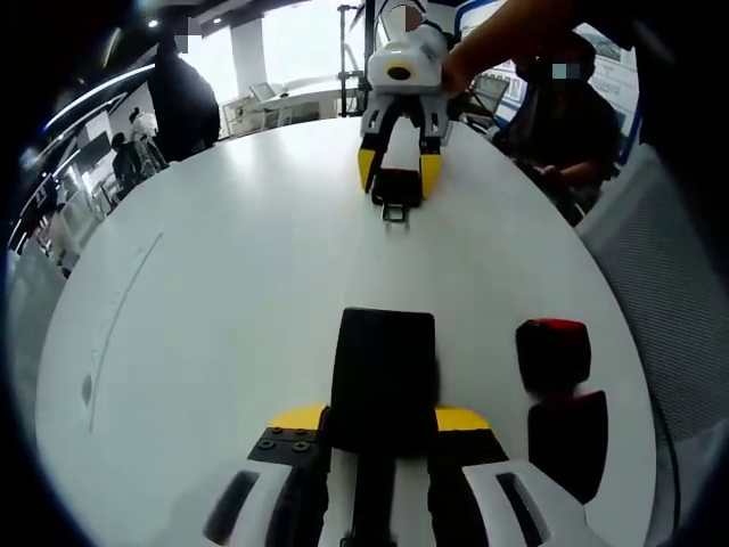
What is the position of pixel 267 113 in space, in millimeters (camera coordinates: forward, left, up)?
(1612, 1016, 1645)

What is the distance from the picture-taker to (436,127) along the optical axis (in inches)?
8.15

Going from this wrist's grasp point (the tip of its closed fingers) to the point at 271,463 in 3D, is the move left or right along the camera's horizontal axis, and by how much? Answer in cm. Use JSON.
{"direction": "left", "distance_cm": 3.8}

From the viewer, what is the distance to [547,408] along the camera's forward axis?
0.100 meters

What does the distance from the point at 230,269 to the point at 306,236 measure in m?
0.077

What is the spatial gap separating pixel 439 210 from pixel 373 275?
0.110 m

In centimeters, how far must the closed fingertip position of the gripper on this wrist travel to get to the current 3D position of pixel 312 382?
4.6

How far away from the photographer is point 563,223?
233 millimetres

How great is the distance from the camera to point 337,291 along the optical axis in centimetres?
17.3

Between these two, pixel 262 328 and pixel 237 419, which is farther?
pixel 262 328

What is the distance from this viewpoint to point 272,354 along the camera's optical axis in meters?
0.144

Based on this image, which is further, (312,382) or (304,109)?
(304,109)

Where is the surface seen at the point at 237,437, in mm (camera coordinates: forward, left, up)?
(110, 85, -89)

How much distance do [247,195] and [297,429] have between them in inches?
11.55

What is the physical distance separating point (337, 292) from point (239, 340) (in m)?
0.080

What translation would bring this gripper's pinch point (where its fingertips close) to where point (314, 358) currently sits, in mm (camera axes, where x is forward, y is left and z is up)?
(27, 42, 17)

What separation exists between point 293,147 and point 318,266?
1.062ft

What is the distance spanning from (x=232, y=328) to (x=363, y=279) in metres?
0.106

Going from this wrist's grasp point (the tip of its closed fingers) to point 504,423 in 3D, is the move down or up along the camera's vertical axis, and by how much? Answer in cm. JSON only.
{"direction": "down", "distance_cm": 2.0}

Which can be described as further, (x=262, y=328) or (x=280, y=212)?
(x=280, y=212)

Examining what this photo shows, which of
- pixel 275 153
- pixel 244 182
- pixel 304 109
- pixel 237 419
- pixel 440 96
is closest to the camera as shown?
pixel 237 419

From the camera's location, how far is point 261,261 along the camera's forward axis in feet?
0.633

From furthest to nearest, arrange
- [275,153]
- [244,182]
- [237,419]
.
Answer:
1. [275,153]
2. [244,182]
3. [237,419]

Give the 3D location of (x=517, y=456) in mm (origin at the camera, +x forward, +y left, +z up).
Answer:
(100, -83, -97)

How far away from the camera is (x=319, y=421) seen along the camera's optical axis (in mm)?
89

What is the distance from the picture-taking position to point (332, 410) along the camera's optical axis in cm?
9.5

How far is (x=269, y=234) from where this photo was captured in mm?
215
